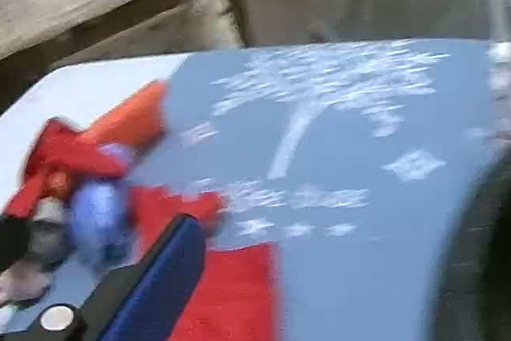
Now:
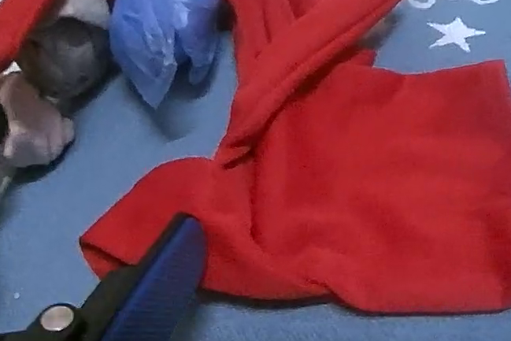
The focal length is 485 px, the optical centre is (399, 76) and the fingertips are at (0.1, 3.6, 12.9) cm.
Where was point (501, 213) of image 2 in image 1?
[259, 320]
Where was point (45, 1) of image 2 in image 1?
[28, 209]
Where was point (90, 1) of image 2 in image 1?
[55, 209]
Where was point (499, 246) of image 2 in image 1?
[252, 334]
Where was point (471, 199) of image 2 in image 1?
[245, 313]
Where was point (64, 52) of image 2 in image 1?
[41, 238]
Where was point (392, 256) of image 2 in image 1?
[208, 339]
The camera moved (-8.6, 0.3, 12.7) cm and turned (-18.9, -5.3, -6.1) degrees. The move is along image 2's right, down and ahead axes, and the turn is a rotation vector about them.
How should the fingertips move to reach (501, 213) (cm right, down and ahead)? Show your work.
Same point in image 1: (259, 320)
Lens distortion: too large to triangulate
Estimated depth ≈ 12.0 cm
Right of the camera = (x - centre x) × depth / focal length = (501 - 399) × 12.0 / 485 = 2.5 cm
Down from the camera = (y - centre y) × depth / focal length = (213 - 76) × 12.0 / 485 = 3.4 cm
From the fingertips = (right, down, depth) - fingertips = (2.5, 3.4, 12.0) - (0.1, 3.6, 12.9) = (2.4, -0.2, -0.9) cm
Between the fingers? maybe
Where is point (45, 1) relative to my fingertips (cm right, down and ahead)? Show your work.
Same point in image 1: (28, 209)
Lens distortion: too large to triangulate
Estimated depth ≈ 13.7 cm
Right of the camera ≈ -12.6 cm
Down from the camera ≈ -2.7 cm
From the fingertips = (right, down, depth) - fingertips = (-12.6, -2.7, 13.7) - (0.1, 3.6, 12.9) = (-12.7, -6.3, 0.8) cm
Between the fingers? no
